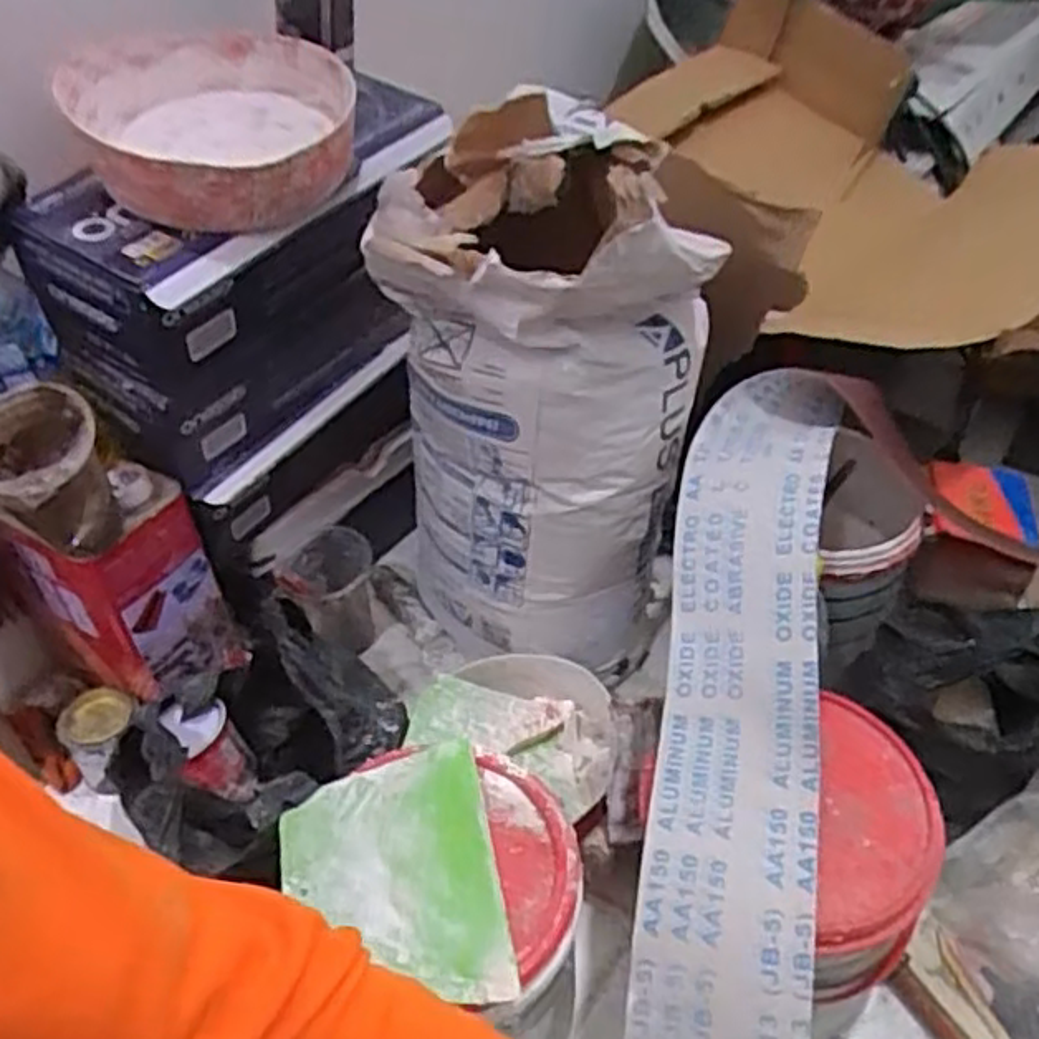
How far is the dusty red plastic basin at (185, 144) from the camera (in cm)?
72.5
